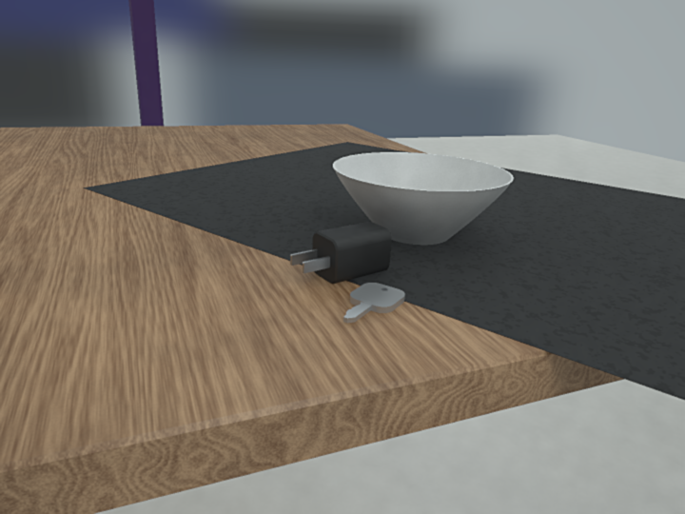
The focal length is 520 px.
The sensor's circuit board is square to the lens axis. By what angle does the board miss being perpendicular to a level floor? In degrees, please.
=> About 22 degrees.
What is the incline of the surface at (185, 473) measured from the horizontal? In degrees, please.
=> About 90 degrees.
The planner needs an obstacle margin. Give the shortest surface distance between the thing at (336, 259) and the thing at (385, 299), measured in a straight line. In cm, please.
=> About 1.1 centimeters.
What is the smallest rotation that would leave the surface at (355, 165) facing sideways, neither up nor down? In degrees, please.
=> About 32 degrees.
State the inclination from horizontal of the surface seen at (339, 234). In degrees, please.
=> About 2 degrees.
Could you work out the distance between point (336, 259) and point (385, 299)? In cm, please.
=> About 3.6 centimeters.
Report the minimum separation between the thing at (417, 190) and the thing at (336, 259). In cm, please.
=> About 1.8 centimeters.
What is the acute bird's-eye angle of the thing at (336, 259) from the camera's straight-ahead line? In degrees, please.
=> About 53 degrees.
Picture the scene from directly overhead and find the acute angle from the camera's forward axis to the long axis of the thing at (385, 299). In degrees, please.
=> About 32 degrees.
